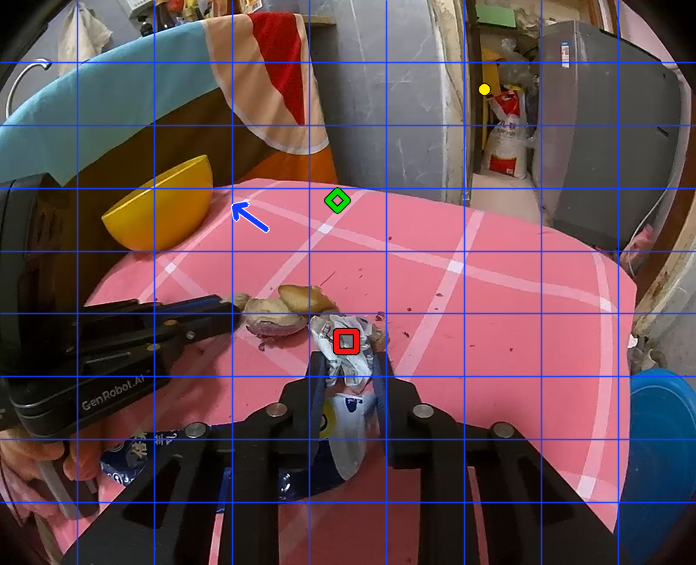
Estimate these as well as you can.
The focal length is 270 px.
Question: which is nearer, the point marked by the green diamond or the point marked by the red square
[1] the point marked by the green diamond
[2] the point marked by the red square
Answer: 2

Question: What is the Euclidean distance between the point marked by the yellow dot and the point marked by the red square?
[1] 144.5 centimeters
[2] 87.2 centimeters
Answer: 1

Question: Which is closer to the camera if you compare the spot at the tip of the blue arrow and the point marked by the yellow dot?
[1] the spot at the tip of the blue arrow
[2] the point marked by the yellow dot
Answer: 1

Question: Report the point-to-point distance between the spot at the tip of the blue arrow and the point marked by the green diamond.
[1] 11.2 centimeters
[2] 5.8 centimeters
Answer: 1

